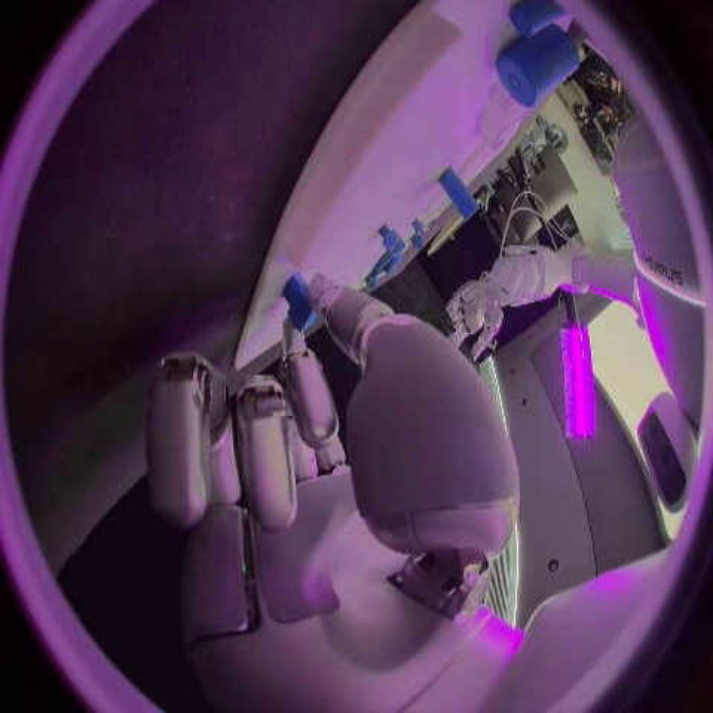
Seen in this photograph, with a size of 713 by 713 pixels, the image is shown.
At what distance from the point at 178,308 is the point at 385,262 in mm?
260

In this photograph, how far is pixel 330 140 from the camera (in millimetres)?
61

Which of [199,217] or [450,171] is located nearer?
[199,217]

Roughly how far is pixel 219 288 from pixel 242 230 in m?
0.029

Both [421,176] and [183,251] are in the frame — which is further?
[421,176]

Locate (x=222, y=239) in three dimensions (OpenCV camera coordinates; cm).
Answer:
(-5.4, -4.0, 6.9)

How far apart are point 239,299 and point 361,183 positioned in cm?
8.6

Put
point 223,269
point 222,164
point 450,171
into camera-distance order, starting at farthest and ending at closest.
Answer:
point 450,171 > point 223,269 > point 222,164

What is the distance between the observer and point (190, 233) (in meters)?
0.055

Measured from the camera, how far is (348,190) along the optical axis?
0.238 ft

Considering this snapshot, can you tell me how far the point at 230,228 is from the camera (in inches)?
2.71

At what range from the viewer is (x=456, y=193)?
0.129 metres

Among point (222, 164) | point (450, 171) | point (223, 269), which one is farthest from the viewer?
point (450, 171)

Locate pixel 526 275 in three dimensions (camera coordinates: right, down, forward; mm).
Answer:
(359, -135, 302)

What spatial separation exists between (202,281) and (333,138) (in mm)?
75

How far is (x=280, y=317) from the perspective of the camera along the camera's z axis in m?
0.160

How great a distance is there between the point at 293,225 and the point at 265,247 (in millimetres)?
21

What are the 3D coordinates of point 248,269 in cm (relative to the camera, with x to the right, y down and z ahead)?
(-5.5, -3.8, 9.7)

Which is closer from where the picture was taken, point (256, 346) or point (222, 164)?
point (222, 164)

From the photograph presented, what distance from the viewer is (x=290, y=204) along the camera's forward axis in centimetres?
7.9

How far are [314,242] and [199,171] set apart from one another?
54 mm

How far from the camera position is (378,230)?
0.452 ft

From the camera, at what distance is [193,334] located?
0.093 m
